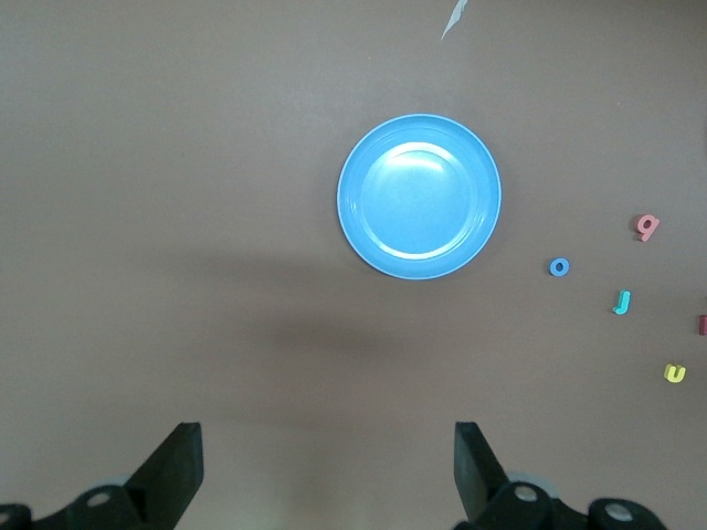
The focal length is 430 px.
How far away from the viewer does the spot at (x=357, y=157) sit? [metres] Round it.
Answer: Roughly 0.51 m from the viewpoint.
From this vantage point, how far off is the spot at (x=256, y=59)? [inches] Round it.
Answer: I'd estimate 19 in.
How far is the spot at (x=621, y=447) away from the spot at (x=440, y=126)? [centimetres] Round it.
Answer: ~53 cm
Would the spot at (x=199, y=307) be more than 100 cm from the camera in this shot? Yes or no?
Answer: No
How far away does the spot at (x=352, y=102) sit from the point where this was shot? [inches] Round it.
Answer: Its depth is about 20 in.
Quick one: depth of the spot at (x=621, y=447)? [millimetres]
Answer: Approximately 621 mm.
